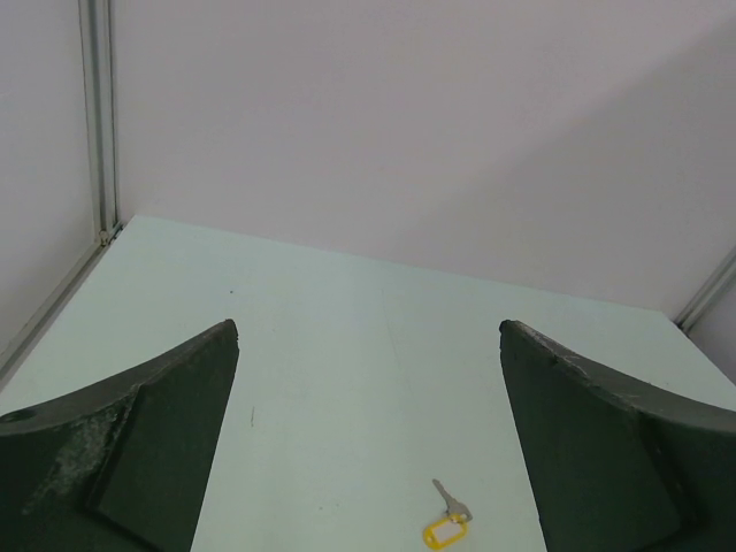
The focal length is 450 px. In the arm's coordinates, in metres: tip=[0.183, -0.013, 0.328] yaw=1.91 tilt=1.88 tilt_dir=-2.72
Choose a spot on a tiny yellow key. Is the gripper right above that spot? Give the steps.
Tiny yellow key: pixel (445, 531)
Spot straight below the gripper: below the picture
Gap right in the picture ~ 0.159 m
Gap up in the picture ~ 0.121 m
Picture right, in the arm's axes = (cos(yaw), sin(yaw)) = (cos(1.91), sin(1.91)) = (-0.333, 0.943)
Picture up, in the arm's axes = (-sin(yaw), cos(yaw)) = (-0.943, -0.333)
Move = gap right * picture right + gap up * picture up = 0.159 * (-0.333, 0.943) + 0.121 * (-0.943, -0.333) = (-0.167, 0.110) m
Goal = tip + move = (0.183, -0.013) + (-0.167, 0.110) = (0.016, 0.097) m
Distance to move = sqrt((-0.167)**2 + 0.110**2) = 0.200 m
Lined up (within 0.02 m)? 0.200 >= 0.02, so no
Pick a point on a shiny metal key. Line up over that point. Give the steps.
Shiny metal key: pixel (455, 506)
Spot straight below the gripper: below the picture
Gap right in the picture ~ 0.176 m
Gap up in the picture ~ 0.151 m
Picture right, in the arm's axes = (cos(yaw), sin(yaw)) = (cos(1.91), sin(1.91)) = (-0.333, 0.943)
Picture up, in the arm's axes = (-sin(yaw), cos(yaw)) = (-0.943, -0.333)
Move = gap right * picture right + gap up * picture up = 0.176 * (-0.333, 0.943) + 0.151 * (-0.943, -0.333) = (-0.201, 0.116) m
Goal = tip + move = (0.183, -0.013) + (-0.201, 0.116) = (-0.018, 0.103) m
Distance to move = sqrt((-0.201)**2 + 0.116**2) = 0.232 m
Lined up before moving (within 0.02 m)? 0.232 >= 0.02, so no
